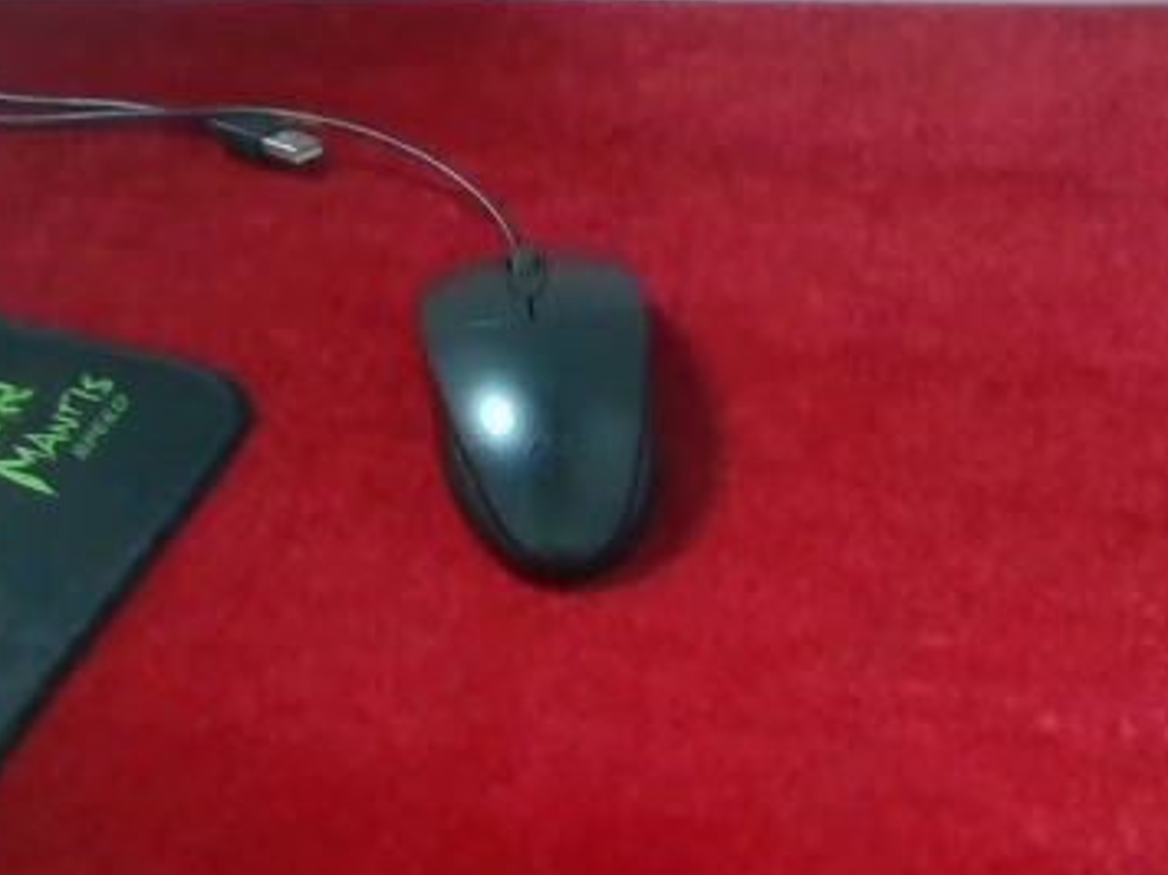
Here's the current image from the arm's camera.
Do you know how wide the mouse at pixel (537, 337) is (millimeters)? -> 50
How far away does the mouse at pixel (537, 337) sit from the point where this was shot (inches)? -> 19.1
